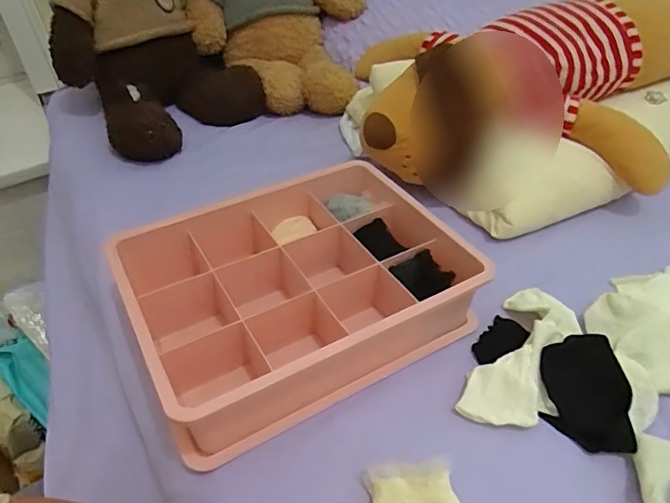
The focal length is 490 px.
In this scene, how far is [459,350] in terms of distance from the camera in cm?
45.8

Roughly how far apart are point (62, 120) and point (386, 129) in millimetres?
533

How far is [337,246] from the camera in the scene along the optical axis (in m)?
0.522

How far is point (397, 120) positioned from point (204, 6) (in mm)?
452

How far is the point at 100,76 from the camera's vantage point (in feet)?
2.404

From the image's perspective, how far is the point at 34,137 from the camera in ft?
2.672

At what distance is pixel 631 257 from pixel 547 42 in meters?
0.281

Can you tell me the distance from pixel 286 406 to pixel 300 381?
1.77 inches

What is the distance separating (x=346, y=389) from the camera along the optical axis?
16.94 inches

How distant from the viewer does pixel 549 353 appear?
1.409ft

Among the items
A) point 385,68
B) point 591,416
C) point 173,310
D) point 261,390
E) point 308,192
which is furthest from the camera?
point 385,68

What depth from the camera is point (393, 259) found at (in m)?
0.471

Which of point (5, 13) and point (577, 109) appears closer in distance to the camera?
point (577, 109)

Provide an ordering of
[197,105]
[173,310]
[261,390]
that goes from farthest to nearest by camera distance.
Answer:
1. [197,105]
2. [173,310]
3. [261,390]

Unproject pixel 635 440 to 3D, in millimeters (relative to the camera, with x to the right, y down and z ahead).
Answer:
(238, 150, 389)

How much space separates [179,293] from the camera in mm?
454

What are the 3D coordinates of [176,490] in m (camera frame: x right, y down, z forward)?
(-0.126, 0.189, 0.388)

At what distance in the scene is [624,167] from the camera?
593mm

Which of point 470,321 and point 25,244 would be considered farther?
point 25,244

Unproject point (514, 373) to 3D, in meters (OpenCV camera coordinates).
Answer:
(0.152, 0.104, 0.417)

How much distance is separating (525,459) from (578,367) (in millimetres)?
94

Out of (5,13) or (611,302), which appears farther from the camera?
(5,13)

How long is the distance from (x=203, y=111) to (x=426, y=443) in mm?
654
